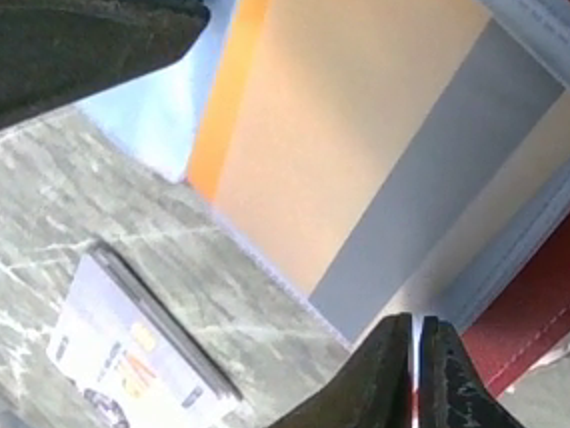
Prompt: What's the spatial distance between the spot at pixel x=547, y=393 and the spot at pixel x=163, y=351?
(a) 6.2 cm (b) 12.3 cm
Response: (b)

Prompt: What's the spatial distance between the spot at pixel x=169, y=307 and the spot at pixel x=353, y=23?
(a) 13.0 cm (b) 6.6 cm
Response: (a)

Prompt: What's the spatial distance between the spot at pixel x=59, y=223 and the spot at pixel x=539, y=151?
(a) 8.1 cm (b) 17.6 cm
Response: (b)

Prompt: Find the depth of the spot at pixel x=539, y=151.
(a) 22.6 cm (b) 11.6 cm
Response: (b)

